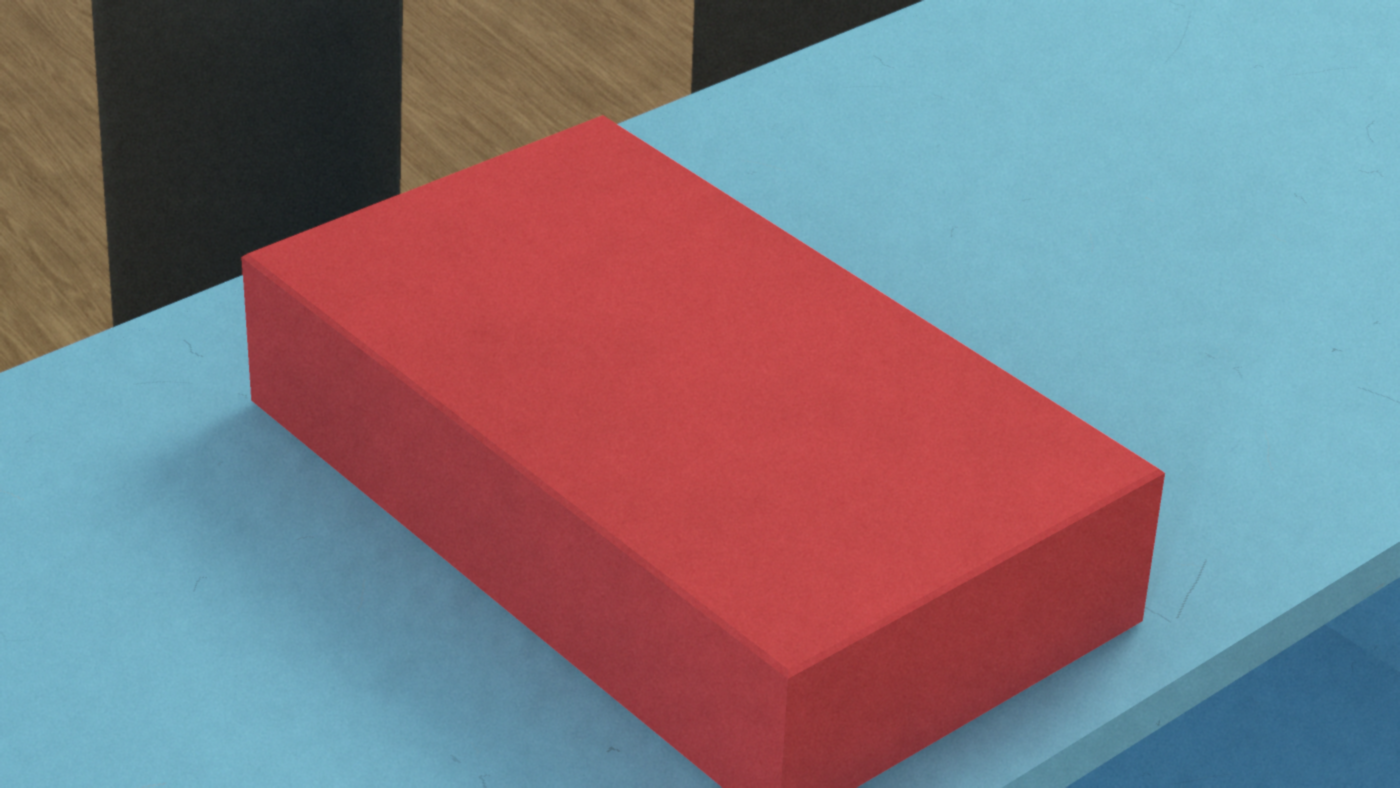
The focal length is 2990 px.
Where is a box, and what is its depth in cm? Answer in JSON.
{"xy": [701, 456], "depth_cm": 47.9}
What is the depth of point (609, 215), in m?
0.538
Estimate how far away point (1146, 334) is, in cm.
57.0
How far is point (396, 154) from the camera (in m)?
0.836
